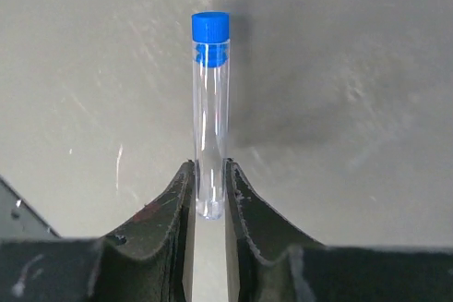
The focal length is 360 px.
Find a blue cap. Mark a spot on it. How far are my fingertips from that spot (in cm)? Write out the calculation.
Where the fingertips would meet: pixel (212, 169), depth ≈ 14.9 cm
Blue cap: pixel (212, 24), depth ≈ 11.4 cm
Ahead = object depth - fingertip depth = 11.4 - 14.9 = -3.5 cm
Right of the fingertips ≈ 0.1 cm
Down from the fingertips ≈ -5.0 cm
Distance = sqrt(ahead^2 + right^2 + down^2) = sqrt((-3.5)^2 + 0.1^2 + (-5.0)^2) = 6.1 cm
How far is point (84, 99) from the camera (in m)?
0.164
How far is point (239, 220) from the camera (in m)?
0.087
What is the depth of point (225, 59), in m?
0.125
